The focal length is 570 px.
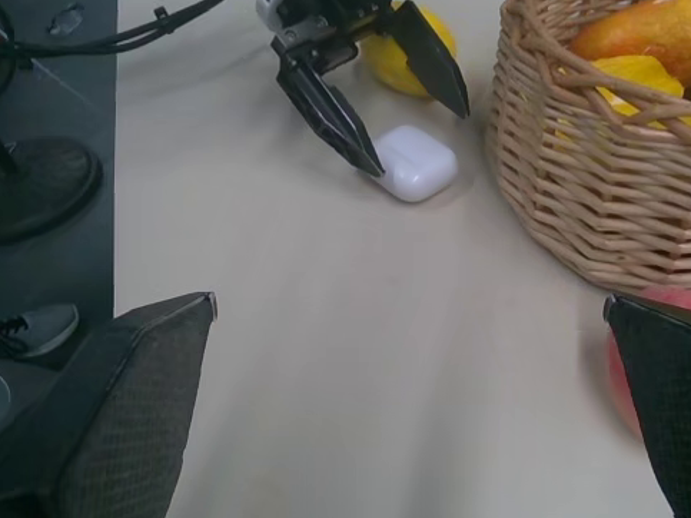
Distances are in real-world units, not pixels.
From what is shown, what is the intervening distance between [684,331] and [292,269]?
22.4 cm

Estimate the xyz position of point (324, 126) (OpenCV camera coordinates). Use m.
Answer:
(-0.011, -0.069, 0.294)

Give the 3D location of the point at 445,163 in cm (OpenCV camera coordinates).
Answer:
(5.5, -5.2, 30.5)

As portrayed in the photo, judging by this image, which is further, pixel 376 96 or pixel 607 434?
pixel 376 96

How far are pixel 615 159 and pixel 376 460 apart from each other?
0.500ft

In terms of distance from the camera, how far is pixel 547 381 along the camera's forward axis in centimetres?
23.4

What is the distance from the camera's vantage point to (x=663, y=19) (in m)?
0.303

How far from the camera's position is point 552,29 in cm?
32.7

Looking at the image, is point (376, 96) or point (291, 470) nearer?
point (291, 470)

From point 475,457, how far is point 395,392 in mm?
42

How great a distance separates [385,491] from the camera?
0.697 feet

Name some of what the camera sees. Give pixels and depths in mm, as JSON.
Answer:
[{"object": "yellow lemon", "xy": [395, 66], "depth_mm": 352}]

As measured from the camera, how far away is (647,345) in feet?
0.279

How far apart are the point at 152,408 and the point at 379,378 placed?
0.581 feet

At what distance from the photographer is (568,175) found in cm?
24.4

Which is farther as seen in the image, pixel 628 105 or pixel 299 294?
pixel 299 294

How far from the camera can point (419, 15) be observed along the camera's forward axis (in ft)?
1.069

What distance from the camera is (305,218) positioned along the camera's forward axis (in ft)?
1.014
